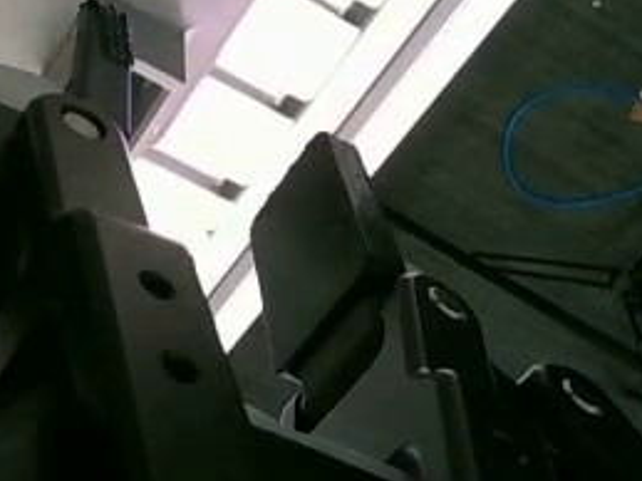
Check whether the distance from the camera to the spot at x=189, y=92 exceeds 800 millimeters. No.
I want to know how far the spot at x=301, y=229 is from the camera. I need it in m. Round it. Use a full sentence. The distance from the camera to the spot at x=301, y=229 is 0.15 meters.
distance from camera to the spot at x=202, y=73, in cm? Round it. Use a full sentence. The spot at x=202, y=73 is at a depth of 33 centimeters.
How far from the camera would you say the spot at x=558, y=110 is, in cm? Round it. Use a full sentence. From the lens, the spot at x=558, y=110 is about 137 centimeters away.
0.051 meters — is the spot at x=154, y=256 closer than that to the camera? No.
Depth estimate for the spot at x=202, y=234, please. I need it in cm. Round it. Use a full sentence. From where the picture was taken, the spot at x=202, y=234 is about 38 centimeters away.
